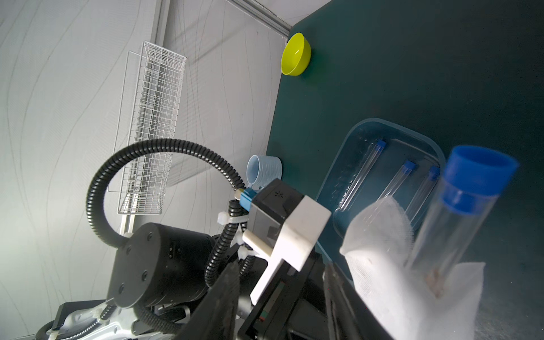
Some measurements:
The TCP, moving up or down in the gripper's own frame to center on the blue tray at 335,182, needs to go 11.5 cm down.
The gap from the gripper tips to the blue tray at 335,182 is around 32.0 cm.
